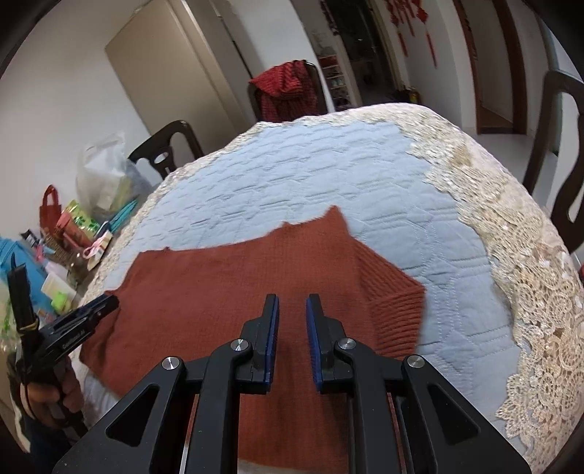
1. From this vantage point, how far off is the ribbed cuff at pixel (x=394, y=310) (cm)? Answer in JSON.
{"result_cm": 12.1}
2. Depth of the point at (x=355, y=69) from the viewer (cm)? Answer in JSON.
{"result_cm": 270.1}
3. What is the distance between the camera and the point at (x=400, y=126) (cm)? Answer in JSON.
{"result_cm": 31.1}
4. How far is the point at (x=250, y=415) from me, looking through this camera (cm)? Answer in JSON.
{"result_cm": 10.6}
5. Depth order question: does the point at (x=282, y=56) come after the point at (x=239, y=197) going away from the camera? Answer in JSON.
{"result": true}
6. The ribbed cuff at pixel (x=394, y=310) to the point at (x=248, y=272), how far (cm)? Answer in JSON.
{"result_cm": 12.3}
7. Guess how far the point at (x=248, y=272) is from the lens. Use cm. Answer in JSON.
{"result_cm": 19.3}
